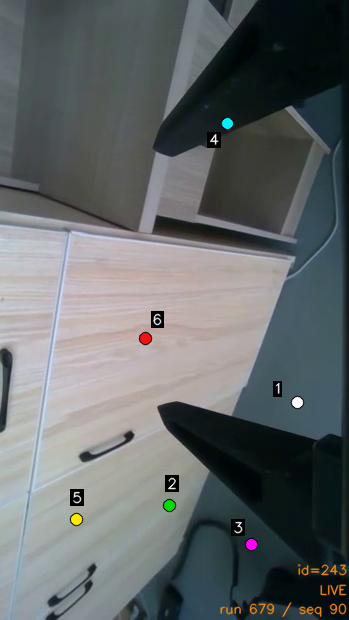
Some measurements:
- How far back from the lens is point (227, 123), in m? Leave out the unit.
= 0.106
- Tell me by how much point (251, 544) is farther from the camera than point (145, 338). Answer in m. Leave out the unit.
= 0.696
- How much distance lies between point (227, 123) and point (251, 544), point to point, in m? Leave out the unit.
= 1.584
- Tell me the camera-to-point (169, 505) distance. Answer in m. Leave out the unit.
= 1.197
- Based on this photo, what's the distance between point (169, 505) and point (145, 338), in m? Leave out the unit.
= 0.910
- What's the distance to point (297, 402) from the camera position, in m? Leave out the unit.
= 1.024
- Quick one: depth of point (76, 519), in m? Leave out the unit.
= 0.721
